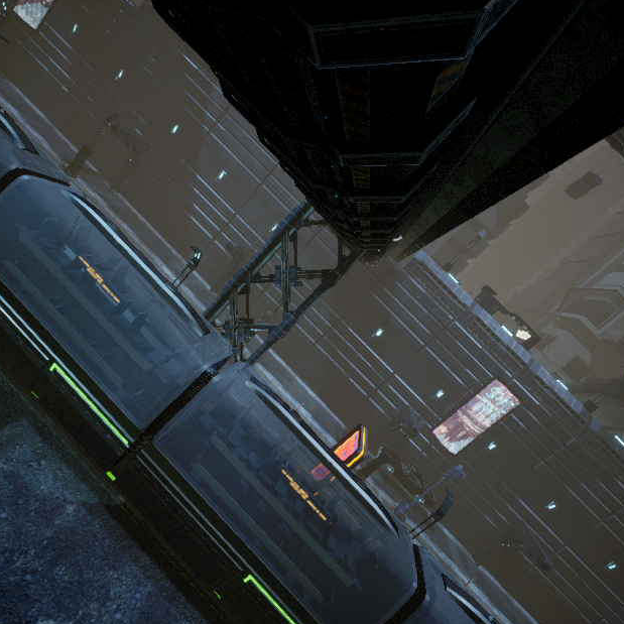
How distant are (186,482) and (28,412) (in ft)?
20.3

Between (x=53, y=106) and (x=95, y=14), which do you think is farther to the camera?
(x=53, y=106)

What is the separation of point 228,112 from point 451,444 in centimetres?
3122

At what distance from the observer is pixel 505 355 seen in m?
26.5

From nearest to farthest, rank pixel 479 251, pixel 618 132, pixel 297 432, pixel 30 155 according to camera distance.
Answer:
1. pixel 297 432
2. pixel 618 132
3. pixel 30 155
4. pixel 479 251

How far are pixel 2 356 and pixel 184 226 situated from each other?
1920 cm

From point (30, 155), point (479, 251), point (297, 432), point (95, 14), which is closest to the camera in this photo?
point (297, 432)

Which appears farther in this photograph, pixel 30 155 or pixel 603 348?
pixel 603 348

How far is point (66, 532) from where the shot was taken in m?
9.05

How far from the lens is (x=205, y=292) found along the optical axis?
83.6ft

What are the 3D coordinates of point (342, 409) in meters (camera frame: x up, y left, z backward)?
(-8.02, -2.49, -26.41)

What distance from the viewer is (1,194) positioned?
9.56 meters

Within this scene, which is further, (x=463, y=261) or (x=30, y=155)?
(x=463, y=261)

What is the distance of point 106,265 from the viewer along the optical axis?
1095 cm

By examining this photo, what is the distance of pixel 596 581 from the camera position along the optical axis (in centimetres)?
2403

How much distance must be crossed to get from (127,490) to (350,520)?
7.19 meters

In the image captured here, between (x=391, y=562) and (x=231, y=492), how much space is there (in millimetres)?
5442

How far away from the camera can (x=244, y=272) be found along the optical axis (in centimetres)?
1238

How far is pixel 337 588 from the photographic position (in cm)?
1103

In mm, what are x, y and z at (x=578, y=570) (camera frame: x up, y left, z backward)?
(-19453, -20070, -24175)

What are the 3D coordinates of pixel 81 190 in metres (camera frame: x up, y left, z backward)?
(8.64, 16.35, -22.96)

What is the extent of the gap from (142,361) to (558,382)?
28003 mm

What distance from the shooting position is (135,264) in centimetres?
993
